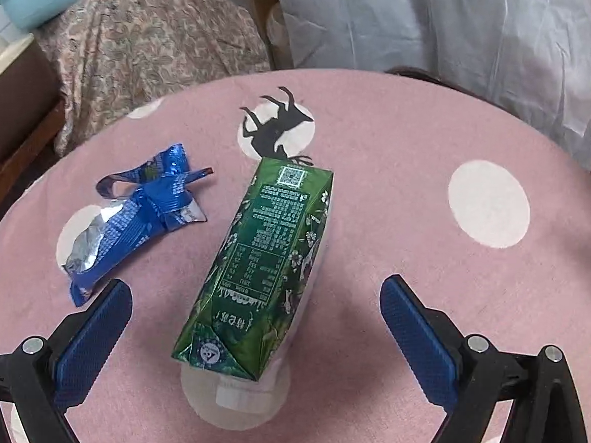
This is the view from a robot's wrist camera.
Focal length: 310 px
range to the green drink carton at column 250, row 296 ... 13.5 centimeters.
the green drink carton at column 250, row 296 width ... 4.5 centimeters.
